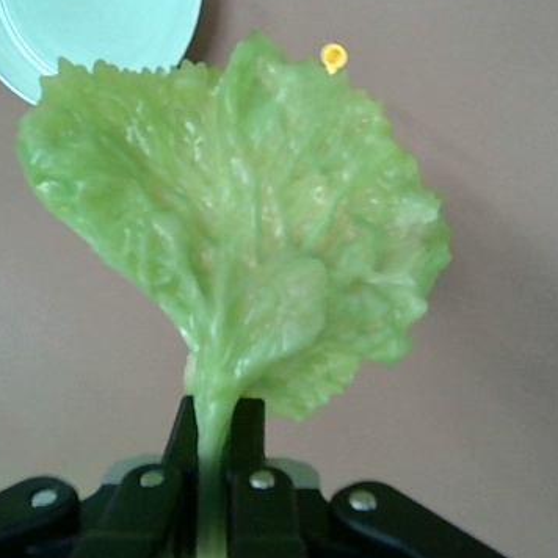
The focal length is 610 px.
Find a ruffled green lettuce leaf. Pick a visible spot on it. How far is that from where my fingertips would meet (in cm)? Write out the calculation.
Where the fingertips would meet: at (225, 435), depth ~ 16.4 cm
Ruffled green lettuce leaf: at (248, 213), depth ~ 14.7 cm
Forward = object depth - fingertip depth = 14.7 - 16.4 = -1.7 cm
Right of the fingertips ~ 0.7 cm
Down from the fingertips ~ -6.0 cm
Distance = sqrt(forward**2 + right**2 + down**2) = sqrt((-1.7)**2 + 0.7**2 + (-6.0)**2) = 6.3 cm
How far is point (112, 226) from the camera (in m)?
0.14
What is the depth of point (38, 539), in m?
0.10
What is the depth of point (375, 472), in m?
0.48
